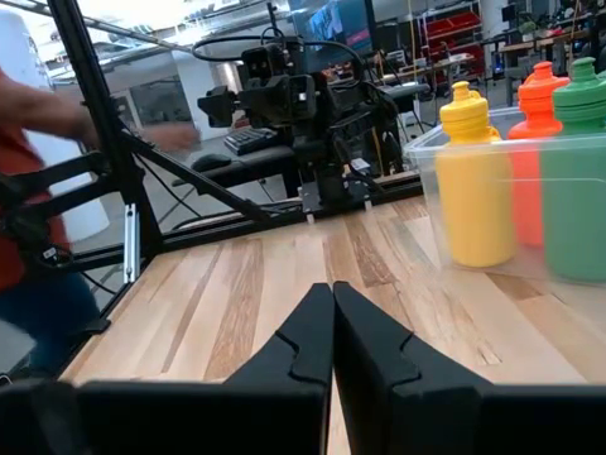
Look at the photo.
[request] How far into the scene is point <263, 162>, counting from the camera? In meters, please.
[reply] 1.174 meters
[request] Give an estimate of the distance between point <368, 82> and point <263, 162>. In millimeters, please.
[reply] 440 millimeters
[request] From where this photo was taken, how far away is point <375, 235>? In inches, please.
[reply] 24.7 inches
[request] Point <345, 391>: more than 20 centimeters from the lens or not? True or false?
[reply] false
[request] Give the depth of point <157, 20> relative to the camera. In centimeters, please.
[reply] 440.0 centimeters
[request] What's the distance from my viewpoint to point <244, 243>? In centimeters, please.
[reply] 73.2 centimeters
